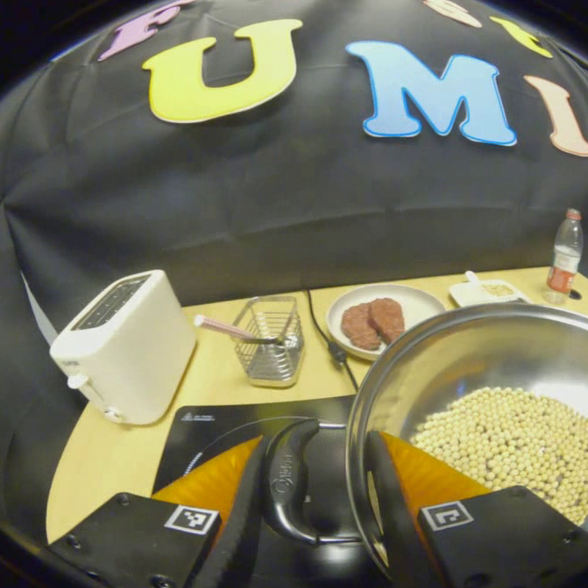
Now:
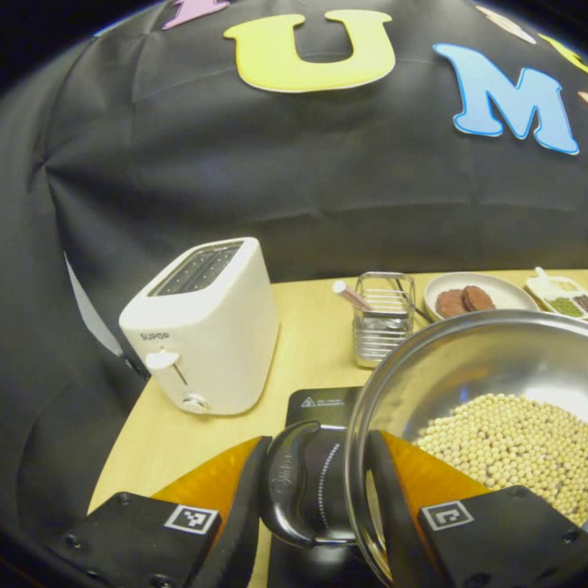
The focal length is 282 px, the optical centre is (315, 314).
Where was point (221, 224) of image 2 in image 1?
[147, 252]
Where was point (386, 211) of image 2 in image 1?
[294, 229]
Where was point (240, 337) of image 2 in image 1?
[140, 360]
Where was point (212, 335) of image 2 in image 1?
[111, 361]
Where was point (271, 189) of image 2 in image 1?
[184, 217]
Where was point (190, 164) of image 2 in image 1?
[116, 200]
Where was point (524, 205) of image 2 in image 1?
[450, 208]
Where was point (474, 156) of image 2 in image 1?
[389, 161]
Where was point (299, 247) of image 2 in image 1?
[214, 271]
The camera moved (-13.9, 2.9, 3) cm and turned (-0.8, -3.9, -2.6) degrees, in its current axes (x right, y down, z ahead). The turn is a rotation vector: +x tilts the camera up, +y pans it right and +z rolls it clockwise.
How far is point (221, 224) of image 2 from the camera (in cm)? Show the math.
Same point in image 1: (147, 252)
Lens distortion: too large to triangulate
Estimated depth ≈ 53.2 cm
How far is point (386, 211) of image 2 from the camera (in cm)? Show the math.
Same point in image 1: (294, 229)
Lens distortion: too large to triangulate
Estimated depth ≈ 52.1 cm
